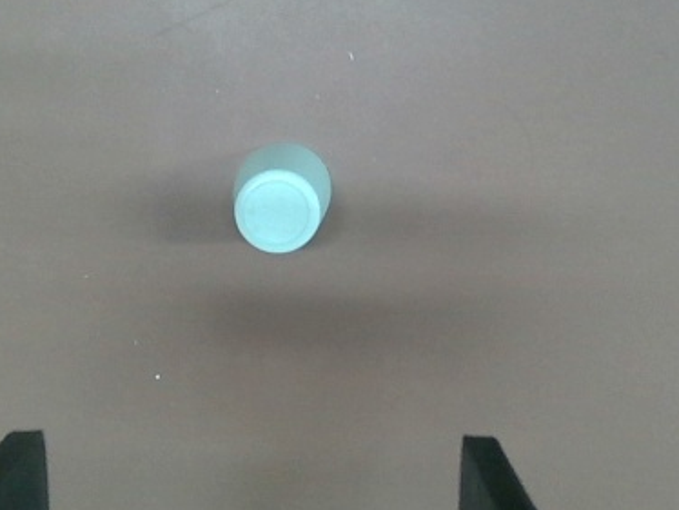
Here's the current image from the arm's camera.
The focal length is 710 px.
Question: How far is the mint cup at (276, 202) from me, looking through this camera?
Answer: 45.8 centimetres or so.

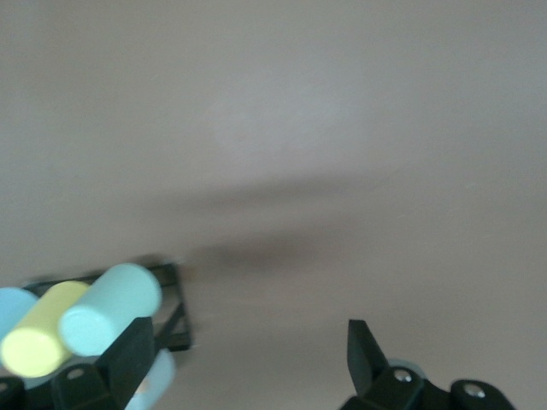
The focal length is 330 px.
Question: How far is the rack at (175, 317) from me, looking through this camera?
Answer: 44.3 centimetres or so.

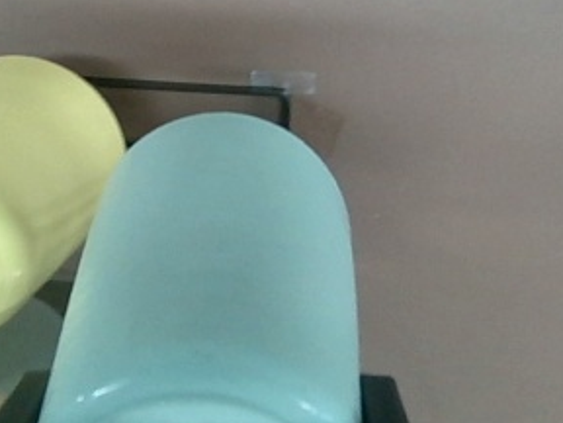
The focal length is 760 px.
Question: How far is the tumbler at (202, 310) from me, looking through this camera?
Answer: 13.3 centimetres or so.

